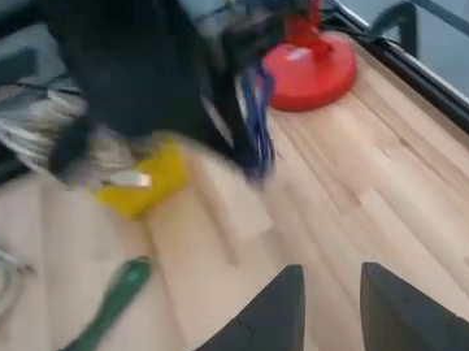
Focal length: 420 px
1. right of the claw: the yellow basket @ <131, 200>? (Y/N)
N
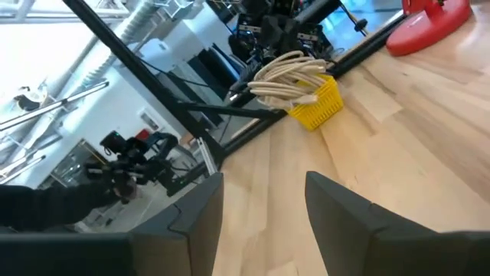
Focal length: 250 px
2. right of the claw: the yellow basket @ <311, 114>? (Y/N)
Y
